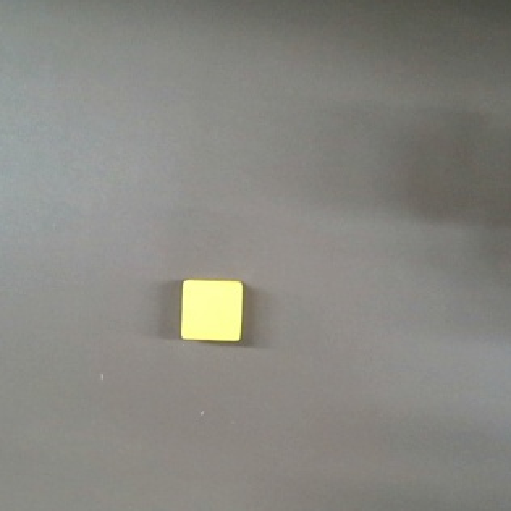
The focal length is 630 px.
Before I do anything, I need to know how wide the block is. [centimetres] Tell me briefly. Approximately 5.1 cm.
Guess how far the block is from the lens. [centimetres] Tell me briefly. The camera is 52.3 cm from the block.
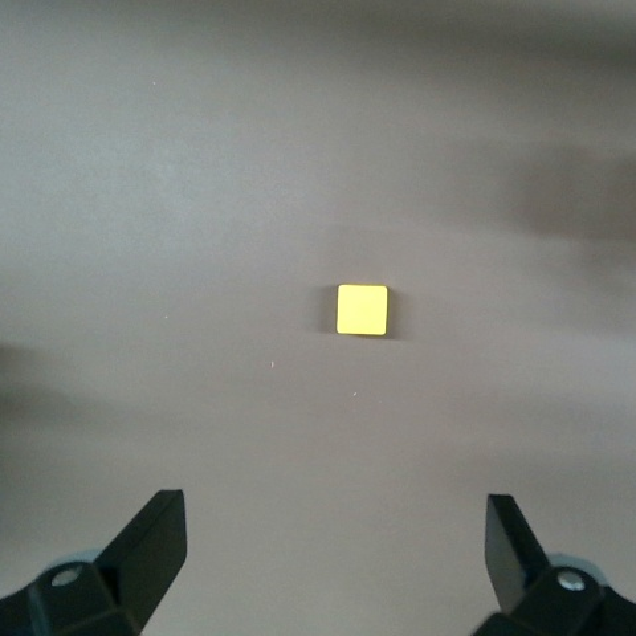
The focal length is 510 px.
Guess how far the block is from the lens. [centimetres] Tell me briefly. The camera is 52.3 cm from the block.
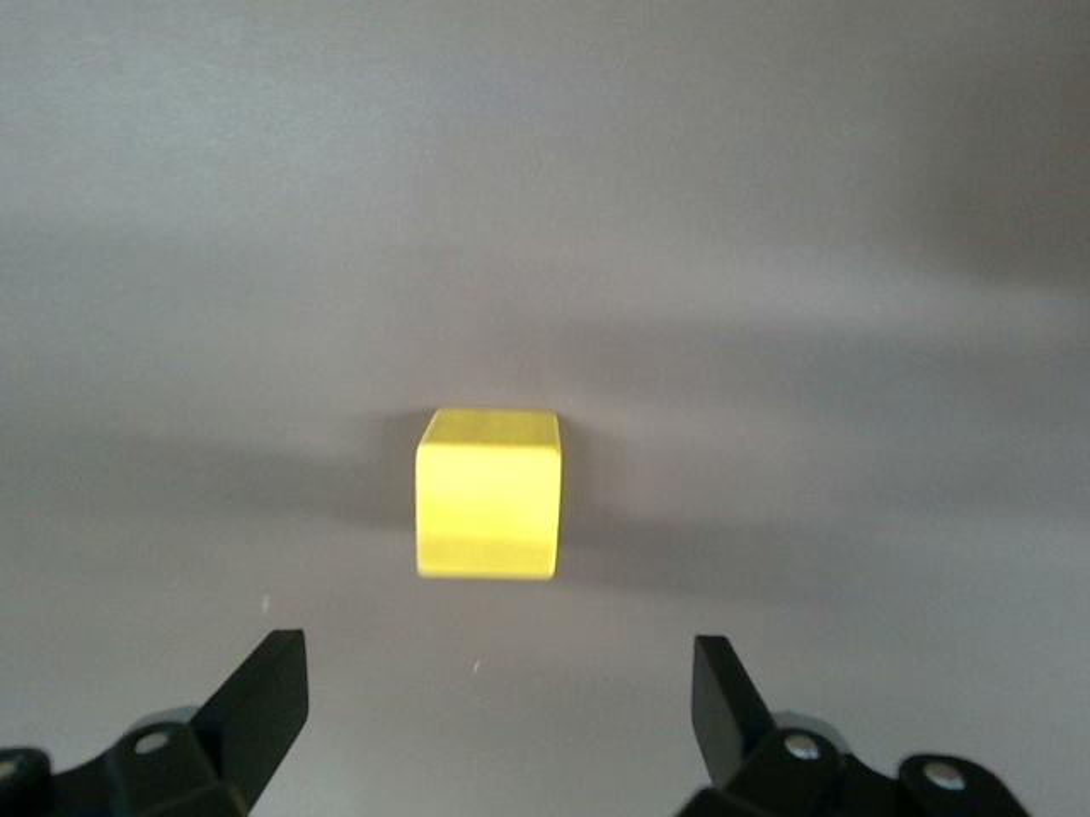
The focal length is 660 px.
Guess how far the block is from the lens. [centimetres] Tell me briefly. The camera is 22.9 cm from the block.
